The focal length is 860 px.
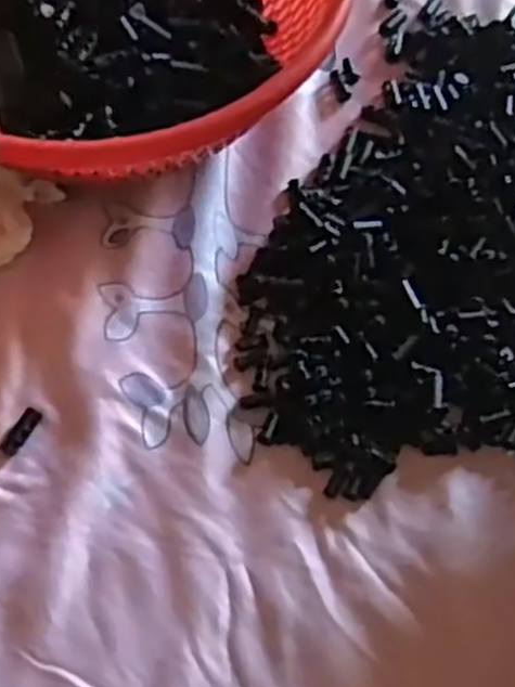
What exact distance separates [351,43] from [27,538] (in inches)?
13.44

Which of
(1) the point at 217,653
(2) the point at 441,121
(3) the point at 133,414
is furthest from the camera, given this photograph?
(2) the point at 441,121

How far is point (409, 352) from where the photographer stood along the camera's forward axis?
16.82 inches

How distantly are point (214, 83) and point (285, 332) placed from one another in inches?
5.31

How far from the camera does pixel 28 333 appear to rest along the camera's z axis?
447 millimetres

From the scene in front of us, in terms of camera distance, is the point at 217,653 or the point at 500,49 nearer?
the point at 217,653

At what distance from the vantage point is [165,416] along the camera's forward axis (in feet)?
1.415

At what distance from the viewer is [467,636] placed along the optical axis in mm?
389

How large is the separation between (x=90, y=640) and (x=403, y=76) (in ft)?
1.169

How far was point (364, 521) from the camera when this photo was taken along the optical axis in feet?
1.345

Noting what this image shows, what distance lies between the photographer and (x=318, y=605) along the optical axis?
1.285 ft

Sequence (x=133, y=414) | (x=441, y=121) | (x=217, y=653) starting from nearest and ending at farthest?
(x=217, y=653)
(x=133, y=414)
(x=441, y=121)

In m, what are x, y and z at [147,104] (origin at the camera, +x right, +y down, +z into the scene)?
(-0.055, -0.119, 0.437)

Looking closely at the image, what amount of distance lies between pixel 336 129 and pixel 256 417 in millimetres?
181

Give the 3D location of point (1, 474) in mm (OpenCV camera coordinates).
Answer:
(-124, 63, 417)

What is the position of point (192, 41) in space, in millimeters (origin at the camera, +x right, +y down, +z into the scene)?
(-34, -157, 457)

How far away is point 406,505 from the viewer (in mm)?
412

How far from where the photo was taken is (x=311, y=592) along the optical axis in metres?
0.395

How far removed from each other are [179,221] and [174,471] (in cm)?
14.1

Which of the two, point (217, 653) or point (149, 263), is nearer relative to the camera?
point (217, 653)

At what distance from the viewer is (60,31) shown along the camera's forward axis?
43.5 centimetres

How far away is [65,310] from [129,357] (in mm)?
43

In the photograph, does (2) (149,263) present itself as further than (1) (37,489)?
Yes
